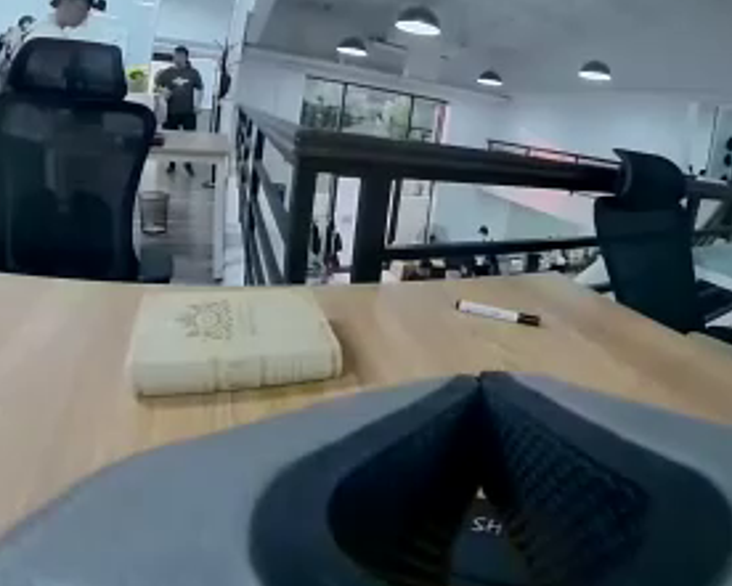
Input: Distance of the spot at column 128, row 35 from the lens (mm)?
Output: Roughly 3662 mm from the viewpoint.
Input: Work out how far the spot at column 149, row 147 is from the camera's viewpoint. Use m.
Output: The depth is 1.180 m.
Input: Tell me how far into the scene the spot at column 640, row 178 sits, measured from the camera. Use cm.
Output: 83.9 cm.
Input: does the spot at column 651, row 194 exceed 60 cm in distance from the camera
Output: Yes.
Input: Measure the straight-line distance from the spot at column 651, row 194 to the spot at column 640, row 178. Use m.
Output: The distance is about 0.081 m.
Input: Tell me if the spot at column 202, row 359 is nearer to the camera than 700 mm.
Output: Yes.
